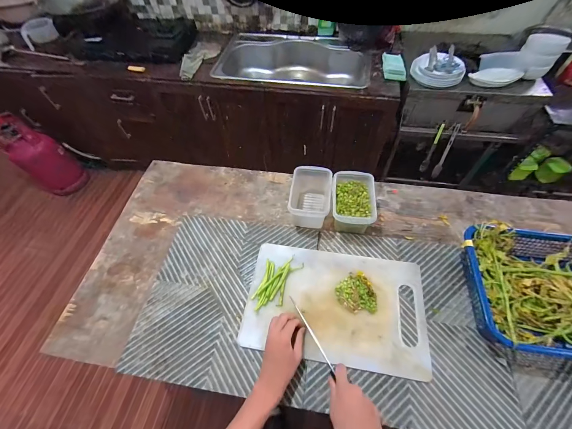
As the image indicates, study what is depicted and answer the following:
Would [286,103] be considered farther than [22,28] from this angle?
No

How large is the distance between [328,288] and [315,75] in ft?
5.045

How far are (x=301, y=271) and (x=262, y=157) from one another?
3.479ft

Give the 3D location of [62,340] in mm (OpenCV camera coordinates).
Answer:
(-496, 281, 572)

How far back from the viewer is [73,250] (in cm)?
180.1

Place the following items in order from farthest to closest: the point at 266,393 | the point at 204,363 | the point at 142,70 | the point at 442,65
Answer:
the point at 142,70 > the point at 442,65 > the point at 204,363 > the point at 266,393

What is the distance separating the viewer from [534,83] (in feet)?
3.634

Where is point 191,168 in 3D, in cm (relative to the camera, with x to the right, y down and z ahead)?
(-31.8, -15.4, 86.5)

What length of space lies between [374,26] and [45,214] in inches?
103.70

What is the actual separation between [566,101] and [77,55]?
278.1 cm

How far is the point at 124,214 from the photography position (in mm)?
780

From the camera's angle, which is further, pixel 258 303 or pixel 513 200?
pixel 513 200

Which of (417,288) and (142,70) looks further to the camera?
(142,70)

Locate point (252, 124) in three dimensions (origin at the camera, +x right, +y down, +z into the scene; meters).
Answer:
(-0.191, -0.507, 1.457)

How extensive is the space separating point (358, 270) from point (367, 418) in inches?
11.52

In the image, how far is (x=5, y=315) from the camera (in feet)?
5.175

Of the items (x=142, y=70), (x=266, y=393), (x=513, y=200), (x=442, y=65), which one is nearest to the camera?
(x=266, y=393)

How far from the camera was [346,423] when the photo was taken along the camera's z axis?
40.6cm

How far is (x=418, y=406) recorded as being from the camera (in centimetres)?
48.3

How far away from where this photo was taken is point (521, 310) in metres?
0.541

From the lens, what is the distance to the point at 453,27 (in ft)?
4.972

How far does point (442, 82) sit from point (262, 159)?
971 millimetres

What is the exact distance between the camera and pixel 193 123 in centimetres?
150.2
